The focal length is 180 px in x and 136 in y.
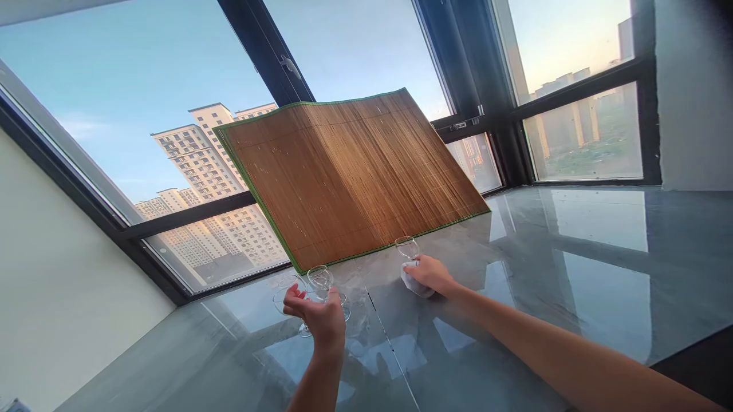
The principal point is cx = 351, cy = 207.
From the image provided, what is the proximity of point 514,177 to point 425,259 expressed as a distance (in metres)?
0.92

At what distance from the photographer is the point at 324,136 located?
693 mm

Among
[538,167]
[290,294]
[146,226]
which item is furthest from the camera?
[538,167]

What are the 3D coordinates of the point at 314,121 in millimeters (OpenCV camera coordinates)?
(-145, -440, 688)

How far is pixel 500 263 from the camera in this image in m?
0.43

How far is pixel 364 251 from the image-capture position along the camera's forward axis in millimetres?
698

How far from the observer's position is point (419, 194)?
0.73m

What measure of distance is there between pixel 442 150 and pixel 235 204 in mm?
953

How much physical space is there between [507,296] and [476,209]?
513mm

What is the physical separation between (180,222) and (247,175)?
0.43 m

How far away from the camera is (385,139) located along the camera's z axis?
75.3 centimetres

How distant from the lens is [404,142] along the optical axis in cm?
76.4

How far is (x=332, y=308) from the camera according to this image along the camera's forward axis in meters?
0.30

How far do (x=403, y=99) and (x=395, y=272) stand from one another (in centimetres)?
94.2

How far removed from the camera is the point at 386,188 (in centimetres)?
72.0

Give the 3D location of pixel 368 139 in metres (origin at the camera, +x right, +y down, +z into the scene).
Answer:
(0.069, -0.373, 0.746)

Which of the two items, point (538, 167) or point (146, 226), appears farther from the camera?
point (538, 167)

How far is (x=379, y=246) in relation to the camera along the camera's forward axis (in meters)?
0.70

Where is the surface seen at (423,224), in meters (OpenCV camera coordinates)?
(0.292, 0.097, 0.723)

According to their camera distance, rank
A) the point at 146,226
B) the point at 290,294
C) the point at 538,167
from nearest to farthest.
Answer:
1. the point at 290,294
2. the point at 146,226
3. the point at 538,167

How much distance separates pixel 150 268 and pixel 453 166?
57.01 inches
